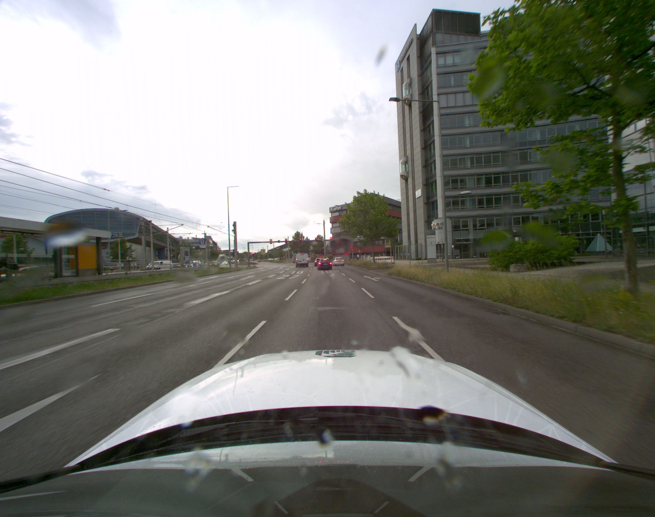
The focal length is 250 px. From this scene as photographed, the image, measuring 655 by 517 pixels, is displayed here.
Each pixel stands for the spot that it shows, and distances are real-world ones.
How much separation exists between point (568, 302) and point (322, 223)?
64.6 meters

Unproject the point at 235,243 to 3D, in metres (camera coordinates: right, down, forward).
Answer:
(-14.91, -2.07, 38.03)

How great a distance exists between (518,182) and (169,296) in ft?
43.1

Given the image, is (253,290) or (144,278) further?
(144,278)

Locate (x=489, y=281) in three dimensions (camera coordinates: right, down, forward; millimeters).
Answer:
(5719, 896, 8930)

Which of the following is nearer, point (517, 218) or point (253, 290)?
point (253, 290)

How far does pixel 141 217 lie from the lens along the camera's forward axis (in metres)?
75.6

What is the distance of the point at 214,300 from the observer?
29.7ft

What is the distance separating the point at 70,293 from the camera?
35.1ft

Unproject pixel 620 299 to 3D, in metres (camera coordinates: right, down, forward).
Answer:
(6.22, 0.91, 5.29)

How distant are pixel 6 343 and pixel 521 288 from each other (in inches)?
494

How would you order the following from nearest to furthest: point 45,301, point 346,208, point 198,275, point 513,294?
point 513,294
point 45,301
point 198,275
point 346,208

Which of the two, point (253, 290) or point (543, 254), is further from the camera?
point (543, 254)

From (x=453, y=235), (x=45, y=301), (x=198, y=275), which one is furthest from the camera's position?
(x=453, y=235)

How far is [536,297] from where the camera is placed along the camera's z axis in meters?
6.51

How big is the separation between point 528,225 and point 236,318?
1902 inches

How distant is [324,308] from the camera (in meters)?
7.38

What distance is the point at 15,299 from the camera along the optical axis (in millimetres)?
8767

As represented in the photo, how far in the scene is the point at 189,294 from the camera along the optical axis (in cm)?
1078

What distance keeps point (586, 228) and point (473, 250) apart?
16588 mm

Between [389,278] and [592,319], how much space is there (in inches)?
484

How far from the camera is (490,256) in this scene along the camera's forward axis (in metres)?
18.0

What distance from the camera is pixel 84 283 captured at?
13464 millimetres
